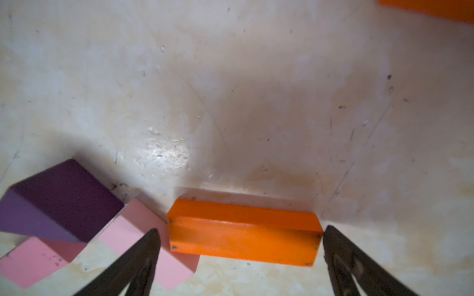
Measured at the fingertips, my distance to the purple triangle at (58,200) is 0.098 meters.
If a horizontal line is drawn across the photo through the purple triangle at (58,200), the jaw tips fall below it.
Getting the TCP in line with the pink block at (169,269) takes 0.045 meters to the left and 0.030 meters down.
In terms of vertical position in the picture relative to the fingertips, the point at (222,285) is further down.
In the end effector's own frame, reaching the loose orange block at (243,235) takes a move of 0.003 meters to the right, 0.002 meters up and 0.002 meters forward.
